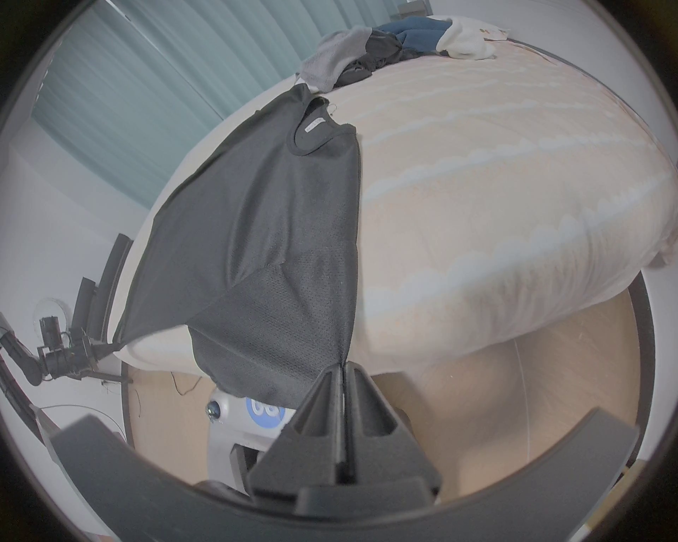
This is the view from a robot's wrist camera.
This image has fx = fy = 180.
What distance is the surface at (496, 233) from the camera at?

8.5 cm

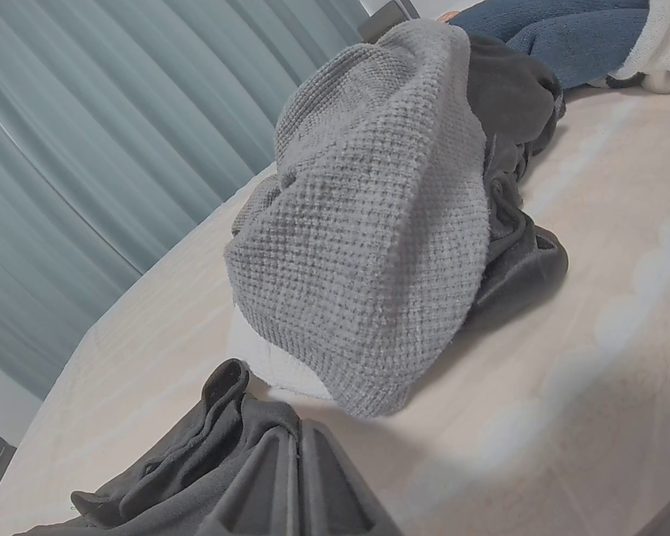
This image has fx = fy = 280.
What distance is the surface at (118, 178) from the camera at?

104.9 cm

